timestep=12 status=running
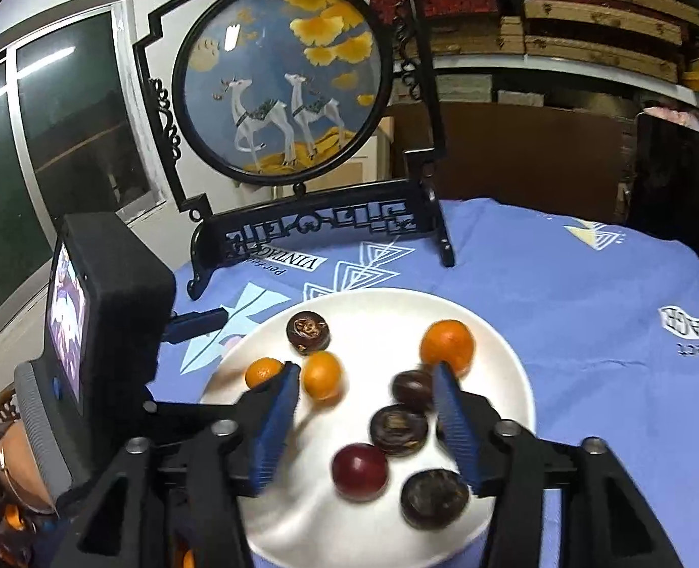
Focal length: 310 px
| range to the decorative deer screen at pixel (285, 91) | 33.6 centimetres. |
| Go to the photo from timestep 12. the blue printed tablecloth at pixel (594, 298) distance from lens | 26.4 centimetres. |
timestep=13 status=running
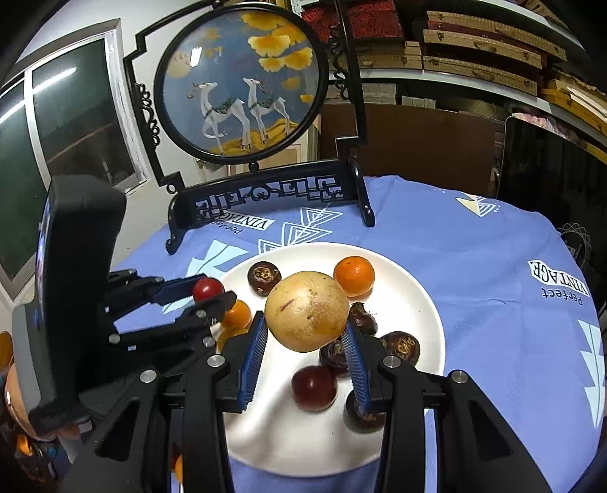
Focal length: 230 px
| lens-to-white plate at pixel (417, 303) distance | 21.3 centimetres. |
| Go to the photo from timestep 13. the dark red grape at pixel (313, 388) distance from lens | 15.4 centimetres. |
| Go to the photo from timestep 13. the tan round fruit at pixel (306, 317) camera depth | 9.7 centimetres. |
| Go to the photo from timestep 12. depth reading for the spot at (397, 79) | 32.8 centimetres. |
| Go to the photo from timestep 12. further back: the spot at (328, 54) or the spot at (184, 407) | The spot at (328, 54). |
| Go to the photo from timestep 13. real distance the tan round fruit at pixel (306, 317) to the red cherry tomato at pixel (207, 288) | 10.8 centimetres. |
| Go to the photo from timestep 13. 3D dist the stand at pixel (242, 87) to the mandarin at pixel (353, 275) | 33.3 centimetres. |
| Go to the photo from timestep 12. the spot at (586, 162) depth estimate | 70.3 centimetres. |
